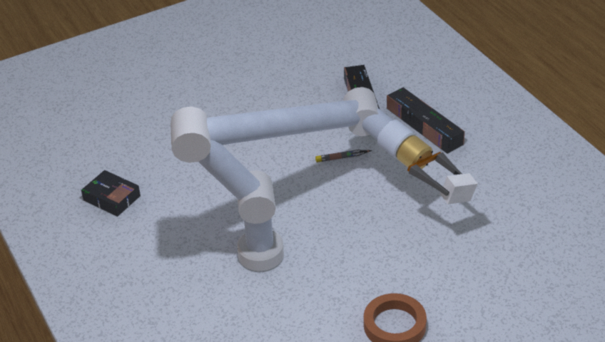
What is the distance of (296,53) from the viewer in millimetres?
2606

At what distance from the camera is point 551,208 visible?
218.5cm

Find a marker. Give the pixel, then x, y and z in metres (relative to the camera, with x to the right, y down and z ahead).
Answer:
(340, 155), at (0.078, -0.031, 2.312)

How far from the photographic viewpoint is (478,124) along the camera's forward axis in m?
2.39

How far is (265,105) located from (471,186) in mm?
595

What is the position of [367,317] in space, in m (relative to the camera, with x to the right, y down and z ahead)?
(0.114, 0.256, 1.964)

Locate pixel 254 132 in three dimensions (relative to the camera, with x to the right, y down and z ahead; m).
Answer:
(-0.084, -0.067, 1.974)

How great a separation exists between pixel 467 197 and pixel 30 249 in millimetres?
837

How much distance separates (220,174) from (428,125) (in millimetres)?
568

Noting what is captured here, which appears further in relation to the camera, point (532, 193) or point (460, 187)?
point (532, 193)

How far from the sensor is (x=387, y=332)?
1.94 meters

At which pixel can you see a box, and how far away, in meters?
[425,120], 2.345 meters

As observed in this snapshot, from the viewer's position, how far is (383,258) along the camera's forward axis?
2102 mm

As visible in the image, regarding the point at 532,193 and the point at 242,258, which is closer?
the point at 242,258

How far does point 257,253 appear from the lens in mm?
2077

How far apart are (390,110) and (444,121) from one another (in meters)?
0.14

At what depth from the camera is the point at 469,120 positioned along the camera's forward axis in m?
2.40

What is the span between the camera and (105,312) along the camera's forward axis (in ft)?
6.66

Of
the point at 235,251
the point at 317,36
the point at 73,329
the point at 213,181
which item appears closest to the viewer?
the point at 73,329
